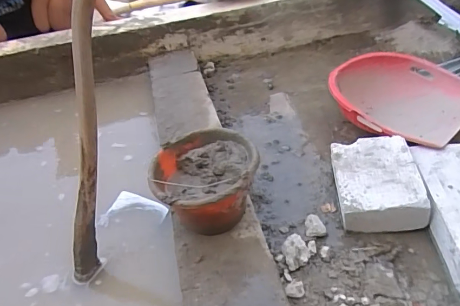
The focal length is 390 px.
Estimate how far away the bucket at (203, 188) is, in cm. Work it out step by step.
Endpoints: (148, 170), (257, 170)
Actual size ≈ 24.7 cm
Size in pixels = 257 − 148 = 109 px
Depth = focal length × actual size ÷ size in pixels = 390 × 24.7 ÷ 109 = 88.4 cm
